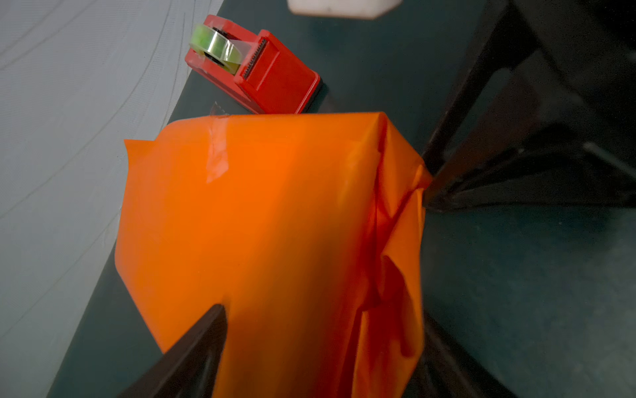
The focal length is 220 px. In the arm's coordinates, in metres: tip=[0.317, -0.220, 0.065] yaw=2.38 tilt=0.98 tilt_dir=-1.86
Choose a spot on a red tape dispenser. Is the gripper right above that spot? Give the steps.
Red tape dispenser: at (270, 79)
Where the gripper would land: (313, 322)
Gap right in the image ≈ -0.048 m
Gap up in the image ≈ 0.160 m
Image right, in the arm's axes = (cos(yaw), sin(yaw)) = (cos(2.38), sin(2.38)) = (-0.724, 0.690)
Image up, in the arm's axes = (-sin(yaw), cos(yaw)) = (-0.690, -0.724)
Move = gap right × image right + gap up × image up = -0.048 × (-0.724, 0.690) + 0.160 × (-0.690, -0.724) = (-0.076, -0.149) m
Target = tip + move = (0.317, -0.220) + (-0.076, -0.149) = (0.241, -0.369) m
Distance to move = √((-0.076)² + (-0.149)²) = 0.167 m
Lined up (within 0.02 m)? 0.167 ≥ 0.02, so no
